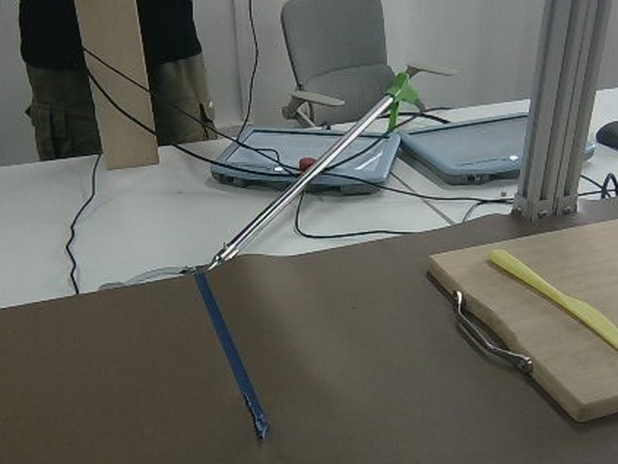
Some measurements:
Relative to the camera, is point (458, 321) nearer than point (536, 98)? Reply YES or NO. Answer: YES
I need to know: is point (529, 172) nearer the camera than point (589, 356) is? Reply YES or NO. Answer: NO
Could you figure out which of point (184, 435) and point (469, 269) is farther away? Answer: point (469, 269)
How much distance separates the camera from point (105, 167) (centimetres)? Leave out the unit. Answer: 122.2
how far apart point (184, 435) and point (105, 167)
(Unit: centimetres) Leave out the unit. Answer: 84.0
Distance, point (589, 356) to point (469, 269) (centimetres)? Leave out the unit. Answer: 15.1
